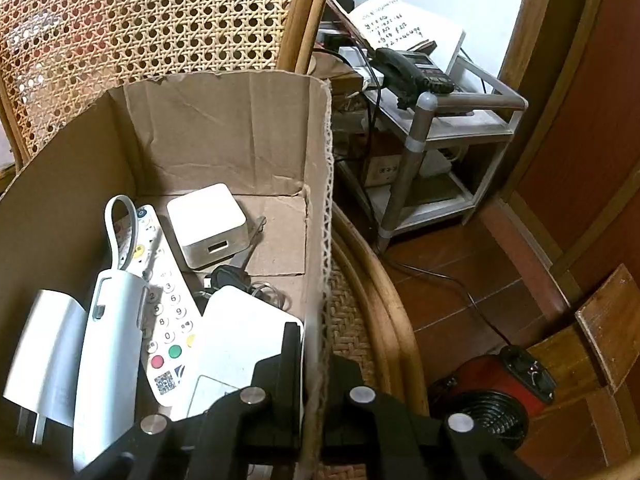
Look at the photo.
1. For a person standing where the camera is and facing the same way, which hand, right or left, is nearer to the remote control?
left
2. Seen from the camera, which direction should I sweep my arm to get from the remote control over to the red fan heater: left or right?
right
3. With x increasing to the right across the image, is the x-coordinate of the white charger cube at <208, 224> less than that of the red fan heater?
yes
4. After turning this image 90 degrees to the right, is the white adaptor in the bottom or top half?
top
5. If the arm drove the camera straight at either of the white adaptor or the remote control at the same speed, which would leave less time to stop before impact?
the white adaptor
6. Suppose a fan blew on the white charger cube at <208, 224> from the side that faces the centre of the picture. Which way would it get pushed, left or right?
left
